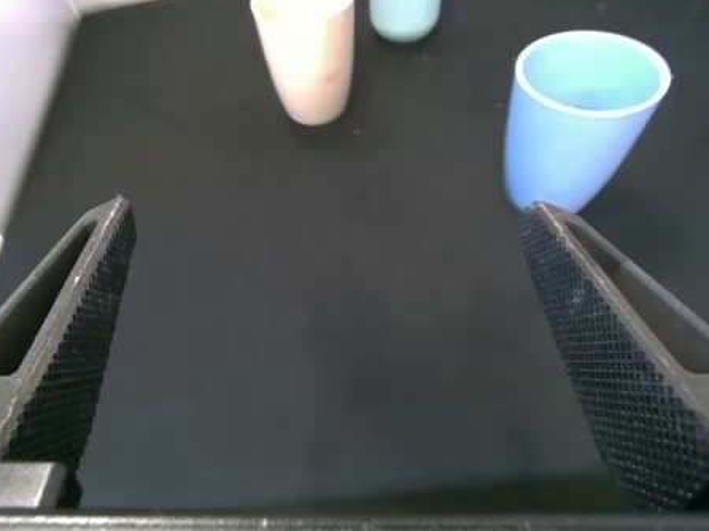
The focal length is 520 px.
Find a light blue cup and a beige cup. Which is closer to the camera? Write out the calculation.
Light blue cup: pixel (584, 115), depth ≈ 27.3 cm
Beige cup: pixel (307, 43), depth ≈ 38.5 cm
Comparison: 27.3 < 38.5
Closer: light blue cup
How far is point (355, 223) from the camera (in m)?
0.377
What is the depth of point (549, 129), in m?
0.291
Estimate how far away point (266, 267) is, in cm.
36.6
